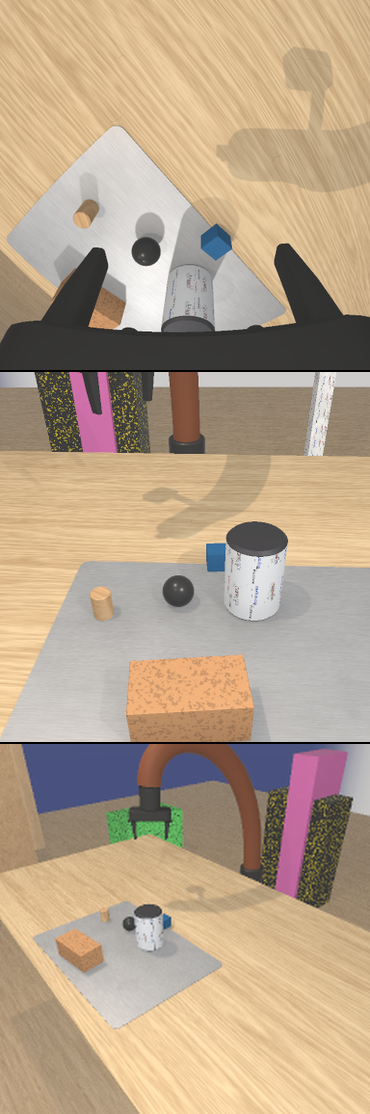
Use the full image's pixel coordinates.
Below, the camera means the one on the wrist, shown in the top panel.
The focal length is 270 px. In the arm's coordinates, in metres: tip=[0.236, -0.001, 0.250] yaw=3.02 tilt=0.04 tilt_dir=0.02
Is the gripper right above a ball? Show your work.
Ball: pixel (146, 251)
Spot straight below the gripper: (194, 138)
Error right in the picture ≈ -0.068 m
Error up in the picture ≈ -0.144 m
Picture right, in the arm's axes = (cos(yaw), sin(yaw)) = (cos(3.02), sin(3.02)) = (-0.993, 0.121)
Picture up, in the arm's axes = (-sin(yaw), cos(yaw)) = (-0.121, -0.993)
Move = error right · picture right + error up · picture up = -0.068 · (-0.993, 0.121) + (-0.144) · (-0.121, -0.993) = (0.085, 0.135) m
New position = tip + move = (0.236, -0.001) + (0.085, 0.135) = (0.321, 0.134) m
Distance to move = √(0.085² + 0.135²) = 0.160 m
Lined up (within 0.02 m)? 0.160 ≥ 0.02, so no
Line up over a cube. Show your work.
Cube: pixel (216, 242)
Spot straight below the gripper: (194, 138)
Error right in the picture ≈ 0.027 m
Error up in the picture ≈ -0.134 m
Picture right, in the arm's axes = (cos(yaw), sin(yaw)) = (cos(3.02), sin(3.02)) = (-0.993, 0.121)
Picture up, in the arm's axes = (-sin(yaw), cos(yaw)) = (-0.121, -0.993)
Move = error right · picture right + error up · picture up = 0.027 · (-0.993, 0.121) + (-0.134) · (-0.121, -0.993) = (-0.011, 0.136) m
New position = tip + move = (0.236, -0.001) + (-0.011, 0.136) = (0.225, 0.135) m
Distance to move = √((-0.011)² + 0.136²) = 0.136 m
Lined up before moving (within 0.02 m)? 0.136 ≥ 0.02, so no
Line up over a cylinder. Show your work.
Cylinder: pixel (85, 213)
Spot straight below the gripper: (194, 138)
Error right in the picture ≈ -0.145 m
Error up in the picture ≈ -0.085 m
Picture right, in the arm's axes = (cos(yaw), sin(yaw)) = (cos(3.02), sin(3.02)) = (-0.993, 0.121)
Picture up, in the arm's axes = (-sin(yaw), cos(yaw)) = (-0.121, -0.993)
Move = error right · picture right + error up · picture up = -0.145 · (-0.993, 0.121) + (-0.085) · (-0.121, -0.993) = (0.154, 0.067) m
New position = tip + move = (0.236, -0.001) + (0.154, 0.067) = (0.390, 0.066) m
Distance to move = √(0.154² + 0.067²) = 0.168 m
Lined up before moving (within 0.02 m)? 0.168 ≥ 0.02, so no
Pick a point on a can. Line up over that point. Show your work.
Can: pixel (189, 300)
Spot straight below the gripper: (194, 138)
Error right in the picture ≈ -0.009 m
Error up in the picture ≈ -0.197 m
Picture right, in the arm's axes = (cos(yaw), sin(yaw)) = (cos(3.02), sin(3.02)) = (-0.993, 0.121)
Picture up, in the arm's axes = (-sin(yaw), cos(yaw)) = (-0.121, -0.993)
Move = error right · picture right + error up · picture up = -0.009 · (-0.993, 0.121) + (-0.197) · (-0.121, -0.993) = (0.033, 0.195) m
New position = tip + move = (0.236, -0.001) + (0.033, 0.195) = (0.269, 0.194) m
Distance to move = √(0.033² + 0.195²) = 0.198 m
Lined up before moving (within 0.02 m)? 0.198 ≥ 0.02, so no
